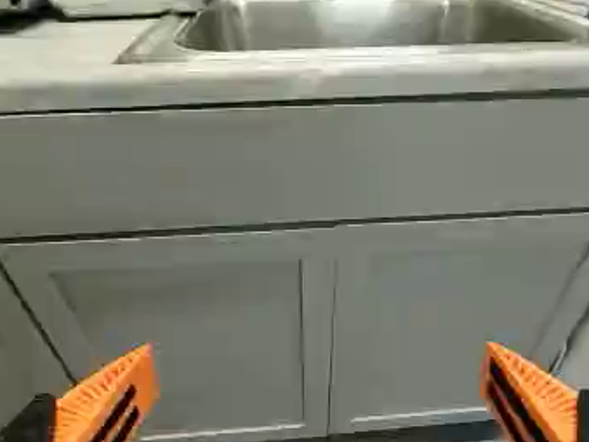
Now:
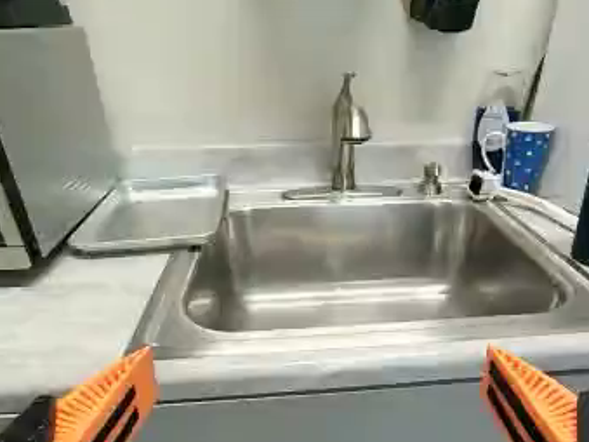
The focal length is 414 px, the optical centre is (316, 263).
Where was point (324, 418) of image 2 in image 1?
[323, 139]
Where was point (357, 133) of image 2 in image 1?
out of view
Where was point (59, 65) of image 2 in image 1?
out of view
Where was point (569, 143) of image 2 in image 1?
out of view
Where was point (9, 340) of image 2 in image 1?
out of view
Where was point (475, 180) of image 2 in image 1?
out of view
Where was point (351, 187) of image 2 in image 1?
out of view
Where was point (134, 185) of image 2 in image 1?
out of view
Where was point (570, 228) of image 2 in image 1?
out of view
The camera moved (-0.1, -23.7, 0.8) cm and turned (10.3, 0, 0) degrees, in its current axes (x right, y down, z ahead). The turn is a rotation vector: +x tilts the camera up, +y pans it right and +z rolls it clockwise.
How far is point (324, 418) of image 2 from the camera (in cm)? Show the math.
Same point in image 1: (323, 139)
Lens distortion: small
With the camera's turn undone = (323, 139) rotated by (-10.3, 0, 0) degrees = (323, 217)
Parallax in y = 217 − 418 = -201 px
Pixels from centre = 217 − 263 = -46 px
Depth = (focal length × move down − pixels from centre × move ahead) / parallax = (414 × (-23.7) − (-46) × 0.8) / (-201) = (-9811.8 − (-36.8)) / (-201) = -9775 / (-201) = 48.6 cm
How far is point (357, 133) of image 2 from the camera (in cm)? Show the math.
Same point in image 1: out of view, so can't triangulate
Depth by eye ≈ 63.5 cm
